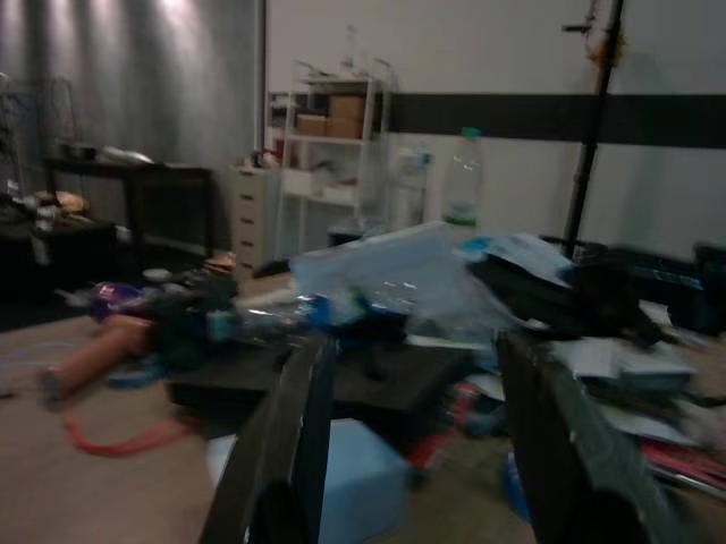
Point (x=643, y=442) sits 15.4 in from the camera.
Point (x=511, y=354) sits 3.9 in from the camera.
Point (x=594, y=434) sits 2.8 in from the camera.
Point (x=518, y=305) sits 20.8 in from the camera.
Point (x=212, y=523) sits 2.4 in from the camera.
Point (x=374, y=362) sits 14.7 in from the camera.
